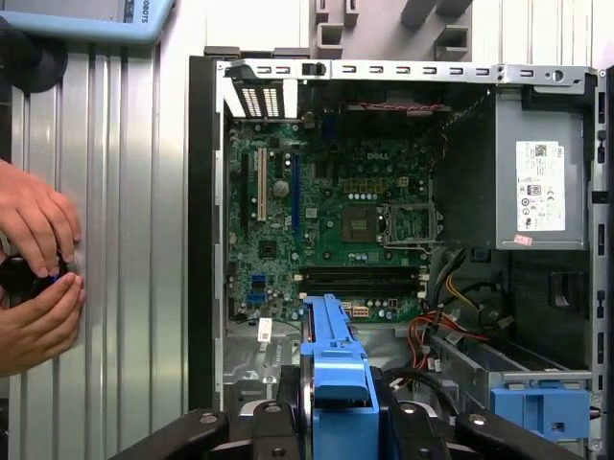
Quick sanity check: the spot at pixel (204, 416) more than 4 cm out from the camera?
yes
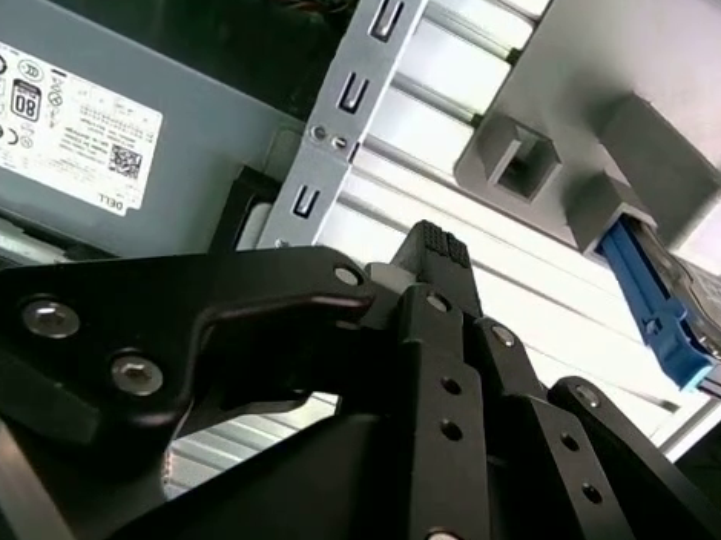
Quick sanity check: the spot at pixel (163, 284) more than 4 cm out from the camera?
yes
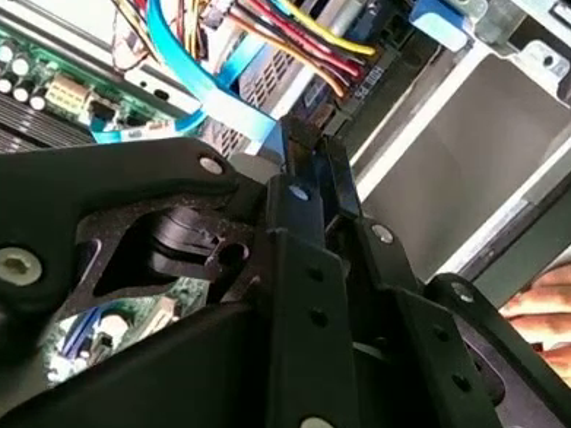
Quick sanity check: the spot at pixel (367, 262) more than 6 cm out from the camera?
yes
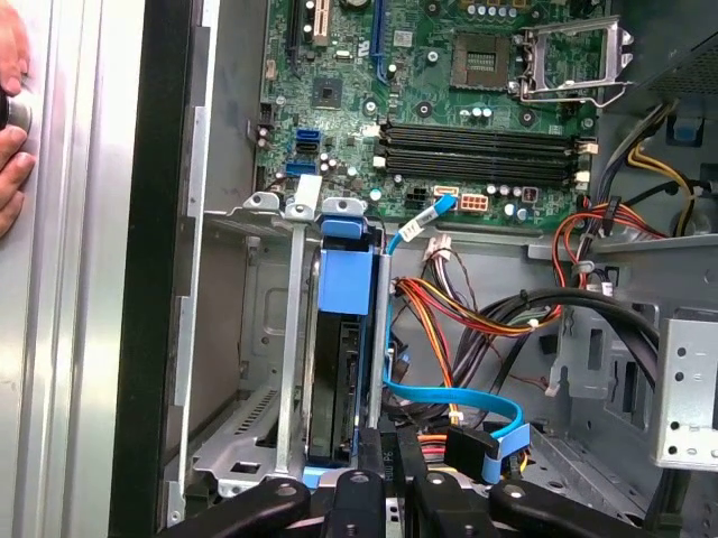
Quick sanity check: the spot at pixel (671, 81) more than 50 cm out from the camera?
no
